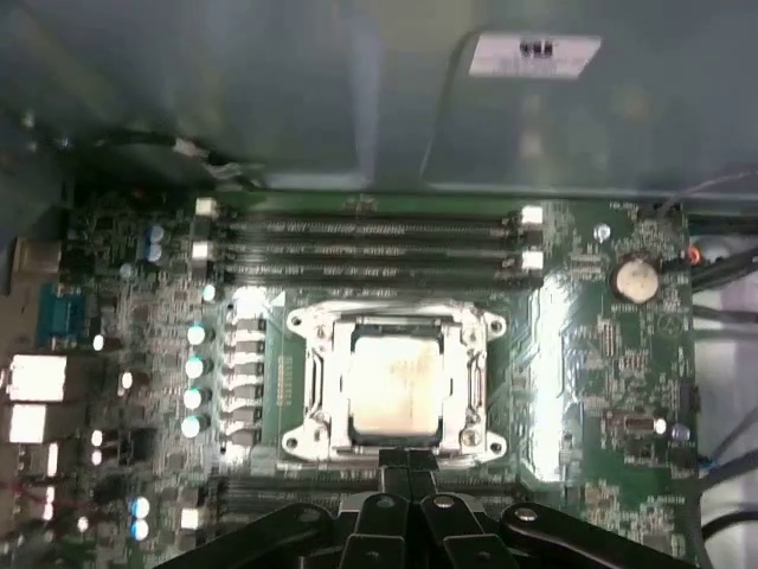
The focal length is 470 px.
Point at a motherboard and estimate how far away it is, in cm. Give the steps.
Position in the image: (280, 337)
Opposite edges: (98, 380), (693, 380)
Apparent span = 693 − 98 = 595 px
Actual span ≈ 28.5 cm
Depth = focal length × actual span ÷ apparent span = 470 × 28.5 ÷ 595 = 22.5 cm
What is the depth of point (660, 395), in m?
0.223
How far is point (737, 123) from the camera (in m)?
0.154
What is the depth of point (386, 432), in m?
0.213
